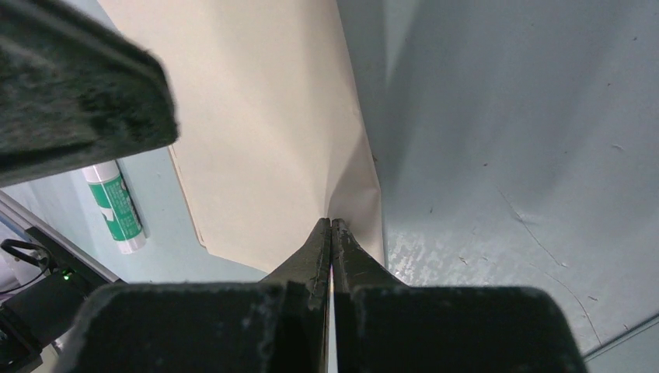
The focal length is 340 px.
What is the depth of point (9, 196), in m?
0.396
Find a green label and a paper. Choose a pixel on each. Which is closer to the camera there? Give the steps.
Green label: pixel (110, 192), depth: about 22.3 cm
Paper: pixel (270, 151), depth: about 15.2 cm
Depths: 15.2 < 22.3
Answer: paper
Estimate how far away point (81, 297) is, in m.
0.356
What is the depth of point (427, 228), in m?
0.128
